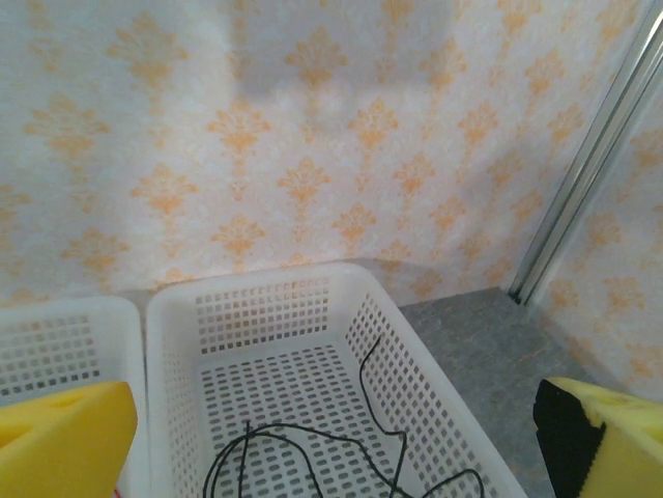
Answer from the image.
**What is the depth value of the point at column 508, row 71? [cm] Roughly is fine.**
I'd say 46 centimeters.

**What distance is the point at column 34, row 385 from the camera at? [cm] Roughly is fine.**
It's about 43 centimeters away.

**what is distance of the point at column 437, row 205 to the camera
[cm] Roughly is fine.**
Maybe 54 centimeters.

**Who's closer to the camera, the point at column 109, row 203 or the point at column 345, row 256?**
The point at column 109, row 203 is closest.

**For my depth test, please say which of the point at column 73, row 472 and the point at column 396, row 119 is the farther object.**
It's the point at column 396, row 119.

